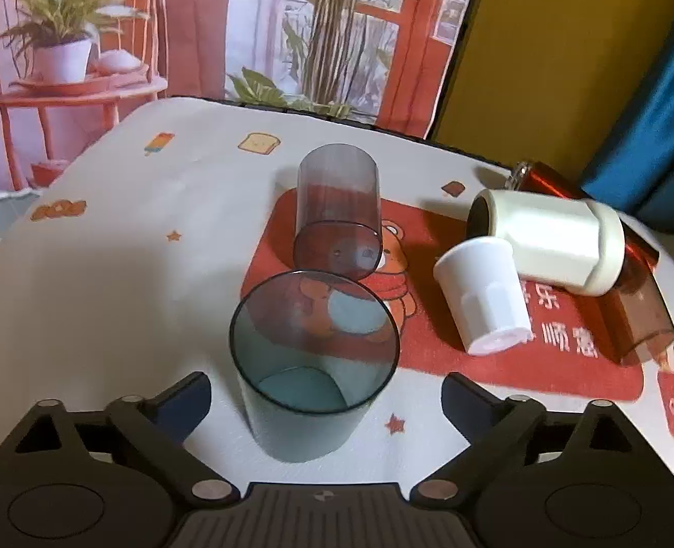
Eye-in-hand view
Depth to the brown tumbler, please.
24.5 centimeters.
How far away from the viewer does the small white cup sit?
22.8 centimeters.
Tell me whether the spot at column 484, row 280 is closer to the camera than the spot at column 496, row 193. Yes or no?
Yes.
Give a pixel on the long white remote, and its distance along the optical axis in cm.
This image doesn't seem to have a long white remote in it.
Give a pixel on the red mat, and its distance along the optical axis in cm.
column 528, row 361, 25.5 centimeters
